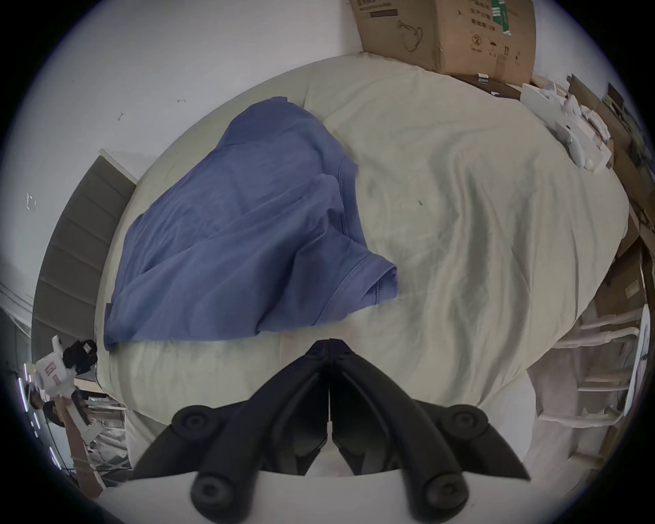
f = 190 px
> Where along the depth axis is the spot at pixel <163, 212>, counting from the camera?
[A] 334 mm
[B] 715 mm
[A] 334 mm
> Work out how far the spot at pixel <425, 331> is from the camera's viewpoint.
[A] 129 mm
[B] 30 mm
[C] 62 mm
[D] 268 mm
[A] 129 mm
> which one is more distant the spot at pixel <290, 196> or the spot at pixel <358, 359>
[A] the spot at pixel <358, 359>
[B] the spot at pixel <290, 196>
[B] the spot at pixel <290, 196>
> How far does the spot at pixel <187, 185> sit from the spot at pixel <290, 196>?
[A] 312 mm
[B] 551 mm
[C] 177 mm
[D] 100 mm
[A] 312 mm
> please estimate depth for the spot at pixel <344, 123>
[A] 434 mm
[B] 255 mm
[B] 255 mm
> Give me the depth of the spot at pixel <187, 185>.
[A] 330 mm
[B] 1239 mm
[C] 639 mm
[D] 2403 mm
[A] 330 mm
